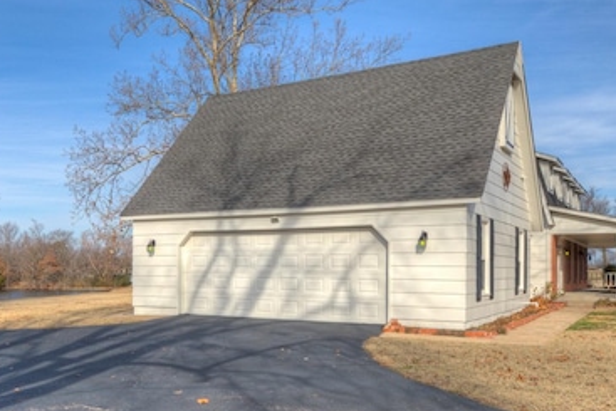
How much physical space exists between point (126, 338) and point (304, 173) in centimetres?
577

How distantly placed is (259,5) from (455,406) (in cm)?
2272

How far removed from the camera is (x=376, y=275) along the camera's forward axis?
511 inches

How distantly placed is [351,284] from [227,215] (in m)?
3.24

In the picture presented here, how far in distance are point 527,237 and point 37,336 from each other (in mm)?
13522

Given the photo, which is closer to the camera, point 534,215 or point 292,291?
point 292,291

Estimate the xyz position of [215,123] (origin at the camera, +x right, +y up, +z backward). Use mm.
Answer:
(-2680, 2357, -18025)

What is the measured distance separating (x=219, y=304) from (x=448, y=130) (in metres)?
6.32

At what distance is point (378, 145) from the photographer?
1421cm

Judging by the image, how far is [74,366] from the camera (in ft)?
25.0

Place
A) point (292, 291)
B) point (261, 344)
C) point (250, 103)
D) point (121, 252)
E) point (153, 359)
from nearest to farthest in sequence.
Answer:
point (153, 359) → point (261, 344) → point (292, 291) → point (250, 103) → point (121, 252)

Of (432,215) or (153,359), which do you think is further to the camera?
(432,215)

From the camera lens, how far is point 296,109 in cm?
1691

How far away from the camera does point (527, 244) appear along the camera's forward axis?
1842 cm

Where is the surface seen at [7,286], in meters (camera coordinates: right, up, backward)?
(-27.22, -7.19, -53.05)

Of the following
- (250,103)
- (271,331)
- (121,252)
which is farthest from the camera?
(121,252)

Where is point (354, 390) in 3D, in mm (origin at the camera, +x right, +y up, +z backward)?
(488, -1936, -6517)

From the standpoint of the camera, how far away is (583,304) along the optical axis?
19969 mm

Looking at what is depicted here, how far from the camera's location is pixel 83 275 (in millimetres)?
51948

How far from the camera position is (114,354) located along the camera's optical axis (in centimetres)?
851

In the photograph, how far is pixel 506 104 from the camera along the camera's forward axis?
1462 cm

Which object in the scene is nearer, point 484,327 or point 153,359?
point 153,359

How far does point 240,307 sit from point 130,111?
12314 millimetres
